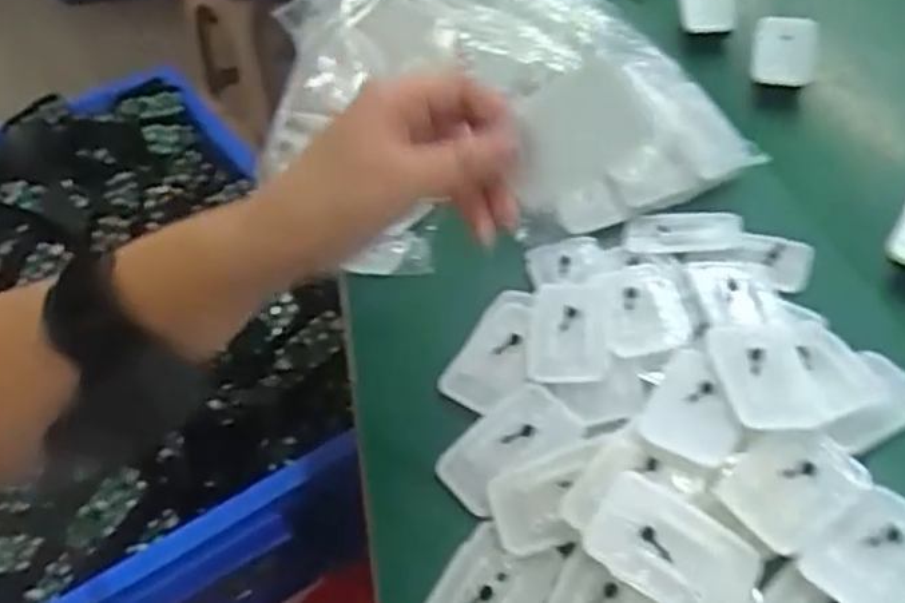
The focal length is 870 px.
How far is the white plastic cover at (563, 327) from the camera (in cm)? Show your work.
Edge pixels: (568, 283), (568, 383)
Actual span ~ 5.4 cm
Span in pixels = 383 - 283 = 100 px
Distance from the camera = focal length * actual span / span in pixels = 870 * 5.4 / 100 = 47.0 cm
